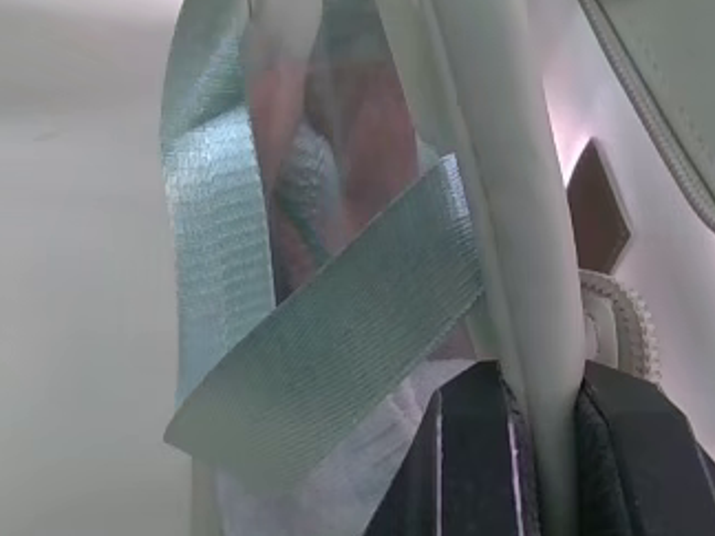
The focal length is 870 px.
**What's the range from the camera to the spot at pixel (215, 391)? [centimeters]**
14.6 cm

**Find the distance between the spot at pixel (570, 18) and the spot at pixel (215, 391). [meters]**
0.093 m

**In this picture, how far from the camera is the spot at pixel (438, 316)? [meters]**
0.105 m

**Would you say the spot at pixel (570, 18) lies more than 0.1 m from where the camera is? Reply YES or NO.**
YES

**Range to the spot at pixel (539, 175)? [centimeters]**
9.6 cm

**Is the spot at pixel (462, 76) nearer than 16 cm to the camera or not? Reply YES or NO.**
YES

